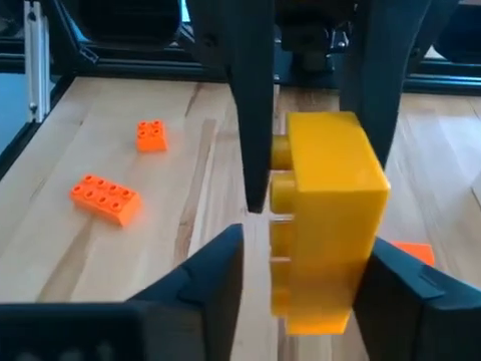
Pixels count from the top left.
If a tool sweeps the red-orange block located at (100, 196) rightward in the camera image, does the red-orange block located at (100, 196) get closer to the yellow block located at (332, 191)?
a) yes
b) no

a

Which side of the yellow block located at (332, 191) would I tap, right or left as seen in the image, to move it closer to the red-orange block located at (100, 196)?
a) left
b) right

b

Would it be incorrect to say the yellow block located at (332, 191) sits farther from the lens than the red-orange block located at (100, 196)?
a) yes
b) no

a

